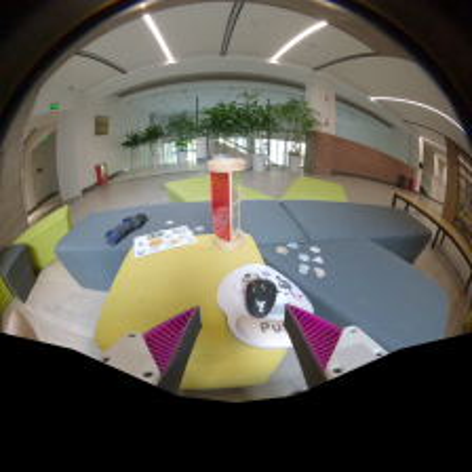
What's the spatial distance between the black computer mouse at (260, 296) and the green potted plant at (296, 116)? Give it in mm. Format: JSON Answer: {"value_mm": 4392}
